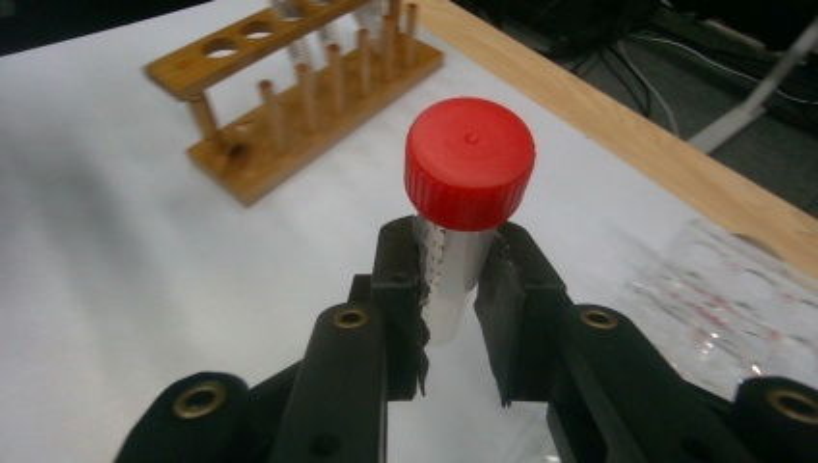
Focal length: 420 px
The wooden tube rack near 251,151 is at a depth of 0.311 meters.
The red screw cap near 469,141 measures 0.016 meters across.
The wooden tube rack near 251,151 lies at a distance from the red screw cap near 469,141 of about 0.289 meters.
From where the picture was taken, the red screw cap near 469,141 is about 0.054 meters away.
